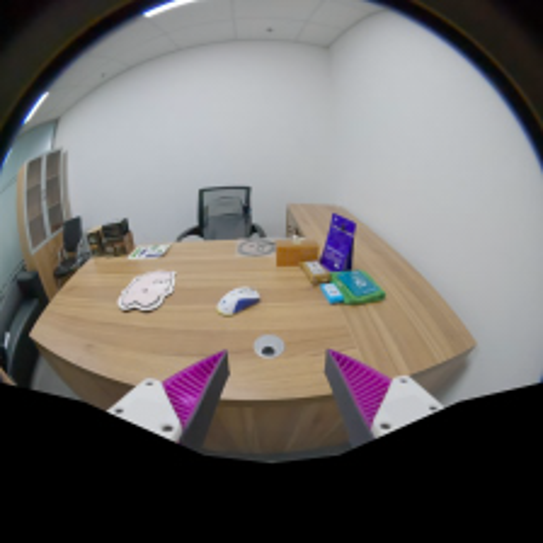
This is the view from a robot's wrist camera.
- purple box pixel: column 338, row 241
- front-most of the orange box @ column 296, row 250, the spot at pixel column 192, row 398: the spot at pixel column 192, row 398
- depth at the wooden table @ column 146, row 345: 16.8 inches
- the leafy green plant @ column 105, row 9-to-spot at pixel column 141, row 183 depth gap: no leafy green plant in view
